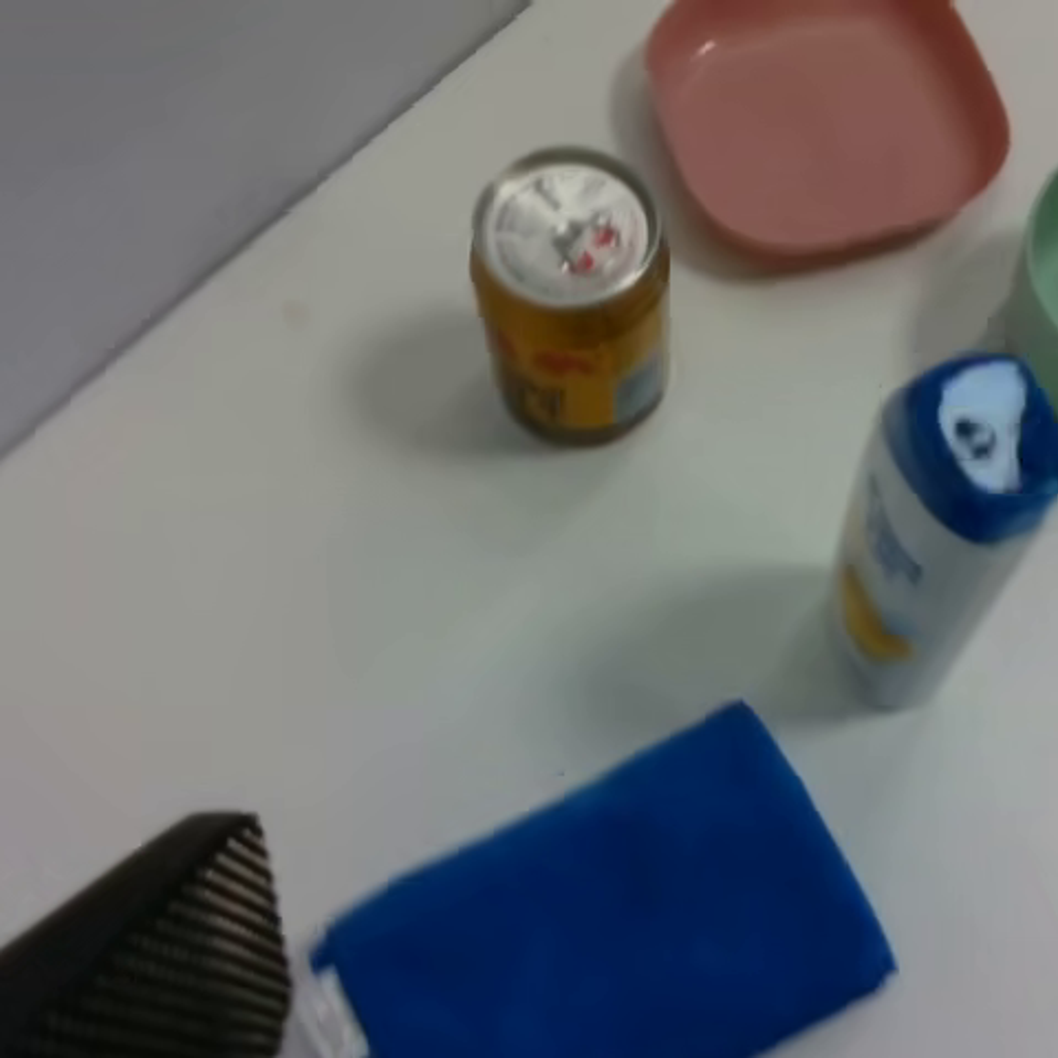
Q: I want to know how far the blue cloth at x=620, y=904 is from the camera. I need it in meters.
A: 0.39 meters
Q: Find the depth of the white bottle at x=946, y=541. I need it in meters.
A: 0.33 meters
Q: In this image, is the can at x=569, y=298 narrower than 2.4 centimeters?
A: no
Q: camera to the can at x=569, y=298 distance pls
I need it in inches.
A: 16 inches
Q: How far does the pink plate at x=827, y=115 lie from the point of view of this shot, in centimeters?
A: 58 centimeters
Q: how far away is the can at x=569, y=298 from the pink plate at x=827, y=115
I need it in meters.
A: 0.22 meters
